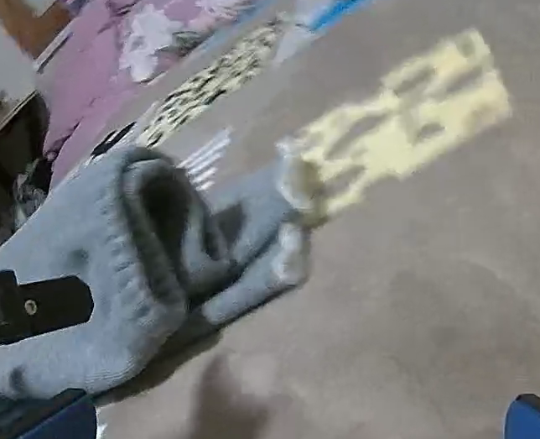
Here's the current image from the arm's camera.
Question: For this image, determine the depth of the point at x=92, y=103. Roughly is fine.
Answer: about 158 centimetres

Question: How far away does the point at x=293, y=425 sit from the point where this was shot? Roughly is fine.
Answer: about 20 centimetres

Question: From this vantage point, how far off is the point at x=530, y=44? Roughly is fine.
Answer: about 30 centimetres

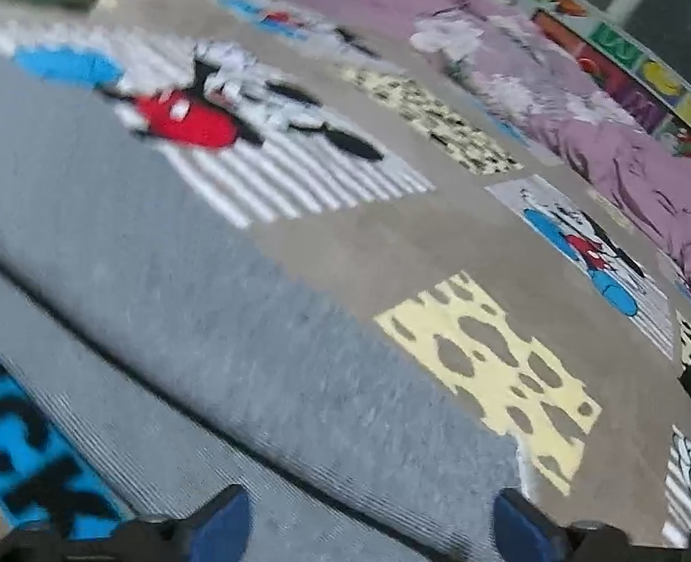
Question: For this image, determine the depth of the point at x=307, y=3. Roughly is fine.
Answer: about 143 centimetres

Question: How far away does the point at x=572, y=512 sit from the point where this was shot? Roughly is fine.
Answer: about 25 centimetres

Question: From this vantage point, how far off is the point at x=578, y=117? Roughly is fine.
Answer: about 125 centimetres

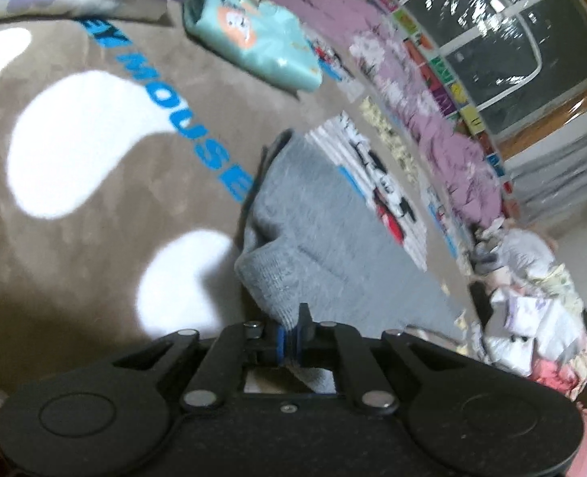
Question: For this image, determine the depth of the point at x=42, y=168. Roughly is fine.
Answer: about 11 centimetres

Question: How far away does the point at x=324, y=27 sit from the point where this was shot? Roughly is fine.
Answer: about 109 centimetres

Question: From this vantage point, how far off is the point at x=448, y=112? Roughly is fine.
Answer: about 149 centimetres

